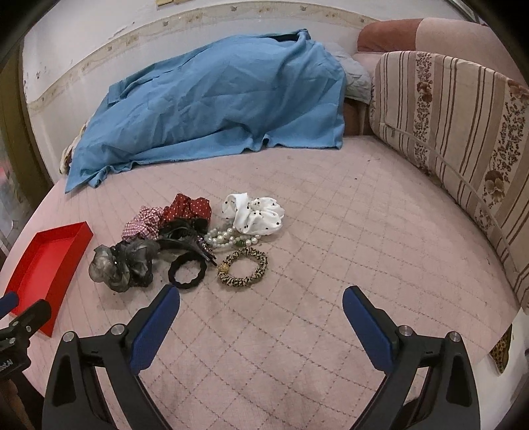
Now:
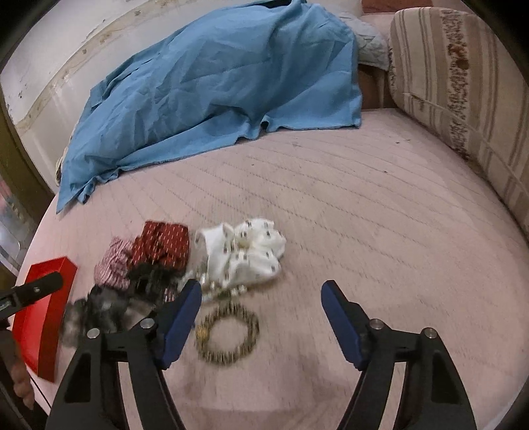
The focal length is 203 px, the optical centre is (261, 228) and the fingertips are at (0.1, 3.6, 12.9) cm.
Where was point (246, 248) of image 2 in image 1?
[259, 210]
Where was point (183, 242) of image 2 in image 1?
[208, 210]
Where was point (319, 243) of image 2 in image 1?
[306, 217]
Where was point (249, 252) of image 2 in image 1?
[262, 212]
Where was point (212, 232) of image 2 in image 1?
[240, 195]
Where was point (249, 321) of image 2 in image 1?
[261, 258]
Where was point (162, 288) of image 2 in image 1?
[195, 235]
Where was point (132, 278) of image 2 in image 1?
[163, 232]
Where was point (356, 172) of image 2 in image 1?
[334, 178]
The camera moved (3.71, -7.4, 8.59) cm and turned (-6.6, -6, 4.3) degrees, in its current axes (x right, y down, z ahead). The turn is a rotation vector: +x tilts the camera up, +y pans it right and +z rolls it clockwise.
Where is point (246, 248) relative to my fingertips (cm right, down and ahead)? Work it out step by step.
In image 1: (259, 210)
Lens distortion: small
With the camera's turn undone = (259, 210) rotated by (6.6, 6, -4.3) degrees = (278, 185)
Shift in y = 185 - 248 = -63 px
Pixels from centre = 185 - 228 = -43 px
Depth = (focal length × move down - pixels from centre × move ahead) / shift = (203 × (-7.4) - (-43) × 8.59) / (-63) = (-1502.2 - (-369.37)) / (-63) = -1132.83 / (-63) = 18.0 cm
Right of the camera = (x - centre x) × depth / focal length = (246 - 261) × 18.0 / 203 = -1.3 cm
Down from the camera = (y - centre y) × depth / focal length = (248 - 228) × 18.0 / 203 = 1.8 cm
From the fingertips = (right, down, depth) - fingertips = (-1.3, 1.8, 18.0) - (0.1, 3.6, 12.9) = (-1.4, -1.8, 5.1) cm
If I closed now, would that point be between the fingertips? no
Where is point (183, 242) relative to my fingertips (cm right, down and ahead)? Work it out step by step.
In image 1: (208, 210)
Lens distortion: small
With the camera's turn undone = (208, 210) rotated by (6.6, 6, -4.3) degrees = (227, 190)
Shift in y = 190 - 242 = -52 px
Pixels from centre = 190 - 228 = -38 px
Depth = (focal length × move down - pixels from centre × move ahead) / shift = (203 × (-7.4) - (-38) × 8.59) / (-52) = (-1502.2 - (-326.42)) / (-52) = -1175.78 / (-52) = 22.6 cm
Right of the camera ≈ -9.1 cm
Down from the camera ≈ 1.7 cm
From the fingertips = (right, down, depth) - fingertips = (-9.1, 1.7, 22.6) - (0.1, 3.6, 12.9) = (-9.2, -1.9, 9.7) cm
If I closed now, would that point be between the fingertips? no
